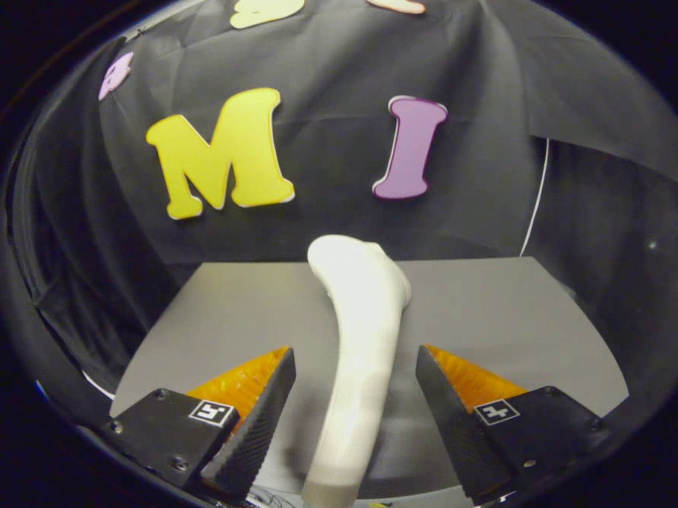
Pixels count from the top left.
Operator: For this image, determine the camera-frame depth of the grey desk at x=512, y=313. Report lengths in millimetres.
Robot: about 188 mm
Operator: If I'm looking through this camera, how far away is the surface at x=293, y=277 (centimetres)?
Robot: about 30.4 cm
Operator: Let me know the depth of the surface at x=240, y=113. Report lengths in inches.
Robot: about 17.1 in
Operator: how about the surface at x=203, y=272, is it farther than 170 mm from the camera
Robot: yes
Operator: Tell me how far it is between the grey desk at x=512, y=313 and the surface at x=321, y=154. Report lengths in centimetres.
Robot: about 51.6 cm
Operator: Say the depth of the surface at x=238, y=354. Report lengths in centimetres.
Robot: about 19.3 cm
